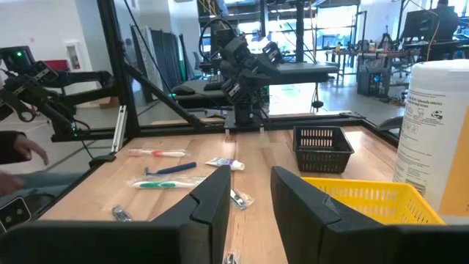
**If the gripper moves 10 cm in the direction it points, is it still short of the toothbrush at (142, 184), or not?
a: Yes
b: No**
a

**gripper has to go left to reach the yellow tray at (390, 202)?
a: No
b: Yes**
a

**I'm trying to aim at the toothbrush at (142, 184) — tell me the sideways and up/down shift.
a: left: 19.3 cm, down: 20.8 cm
b: right: 19.3 cm, up: 20.8 cm
c: right: 19.3 cm, down: 20.8 cm
d: left: 19.3 cm, up: 20.8 cm**
a

